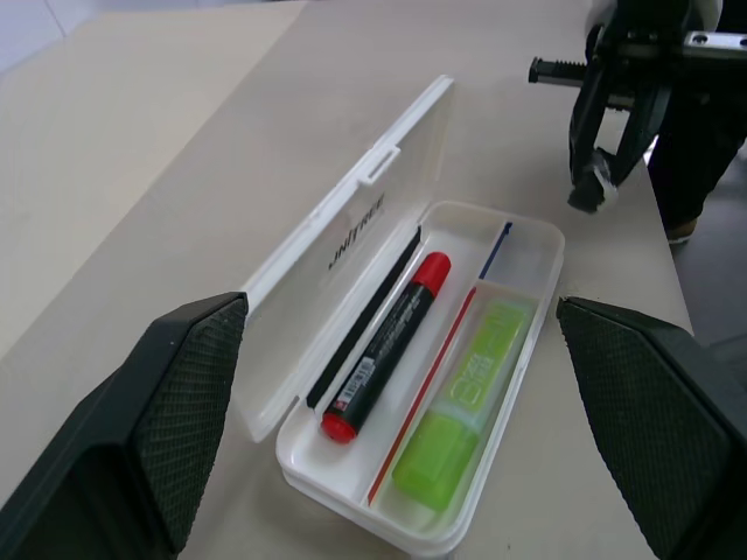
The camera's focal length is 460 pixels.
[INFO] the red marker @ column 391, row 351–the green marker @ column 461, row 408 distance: 4 cm.
